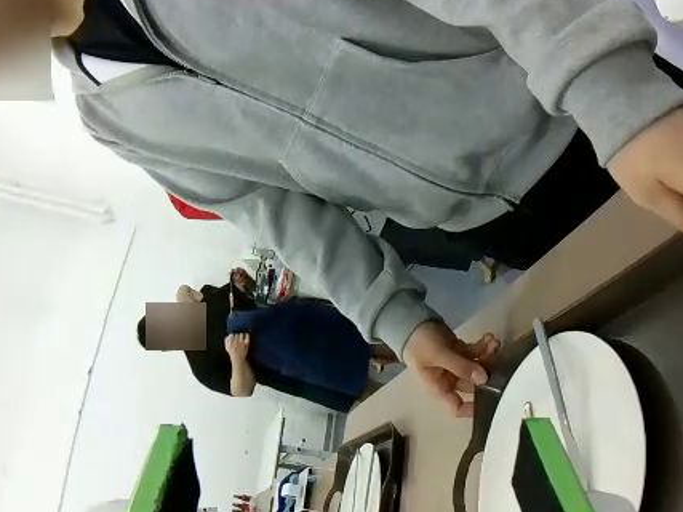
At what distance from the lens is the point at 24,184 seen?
16.815ft

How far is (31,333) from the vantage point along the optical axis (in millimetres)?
4626

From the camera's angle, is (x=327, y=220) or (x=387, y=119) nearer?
(x=387, y=119)

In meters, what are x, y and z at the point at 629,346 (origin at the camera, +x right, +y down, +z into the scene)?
(0.236, 0.073, 0.433)

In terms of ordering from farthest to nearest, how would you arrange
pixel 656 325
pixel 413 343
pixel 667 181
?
pixel 413 343
pixel 656 325
pixel 667 181

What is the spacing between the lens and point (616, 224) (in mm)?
495

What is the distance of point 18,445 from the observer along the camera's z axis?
13.749 feet

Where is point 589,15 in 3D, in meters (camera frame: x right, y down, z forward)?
(0.155, -0.154, 0.323)

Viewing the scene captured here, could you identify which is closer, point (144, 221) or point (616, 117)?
point (616, 117)

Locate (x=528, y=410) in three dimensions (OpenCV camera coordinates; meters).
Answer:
(0.184, 0.152, 0.539)

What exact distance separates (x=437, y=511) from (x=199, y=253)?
16.118 ft

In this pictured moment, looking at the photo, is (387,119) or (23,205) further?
(23,205)

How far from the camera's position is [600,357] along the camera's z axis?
441 millimetres

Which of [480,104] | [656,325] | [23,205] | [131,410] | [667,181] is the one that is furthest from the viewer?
[23,205]

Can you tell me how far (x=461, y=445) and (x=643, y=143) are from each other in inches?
19.49

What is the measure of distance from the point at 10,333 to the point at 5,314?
0.631 feet

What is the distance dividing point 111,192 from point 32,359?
67.78 inches

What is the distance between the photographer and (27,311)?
4695mm

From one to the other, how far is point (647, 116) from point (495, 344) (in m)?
0.391

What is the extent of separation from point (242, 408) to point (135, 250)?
5.884 feet

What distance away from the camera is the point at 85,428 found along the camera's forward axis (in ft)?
14.522

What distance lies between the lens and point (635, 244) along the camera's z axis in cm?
46.0

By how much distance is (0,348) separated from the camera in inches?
176.54
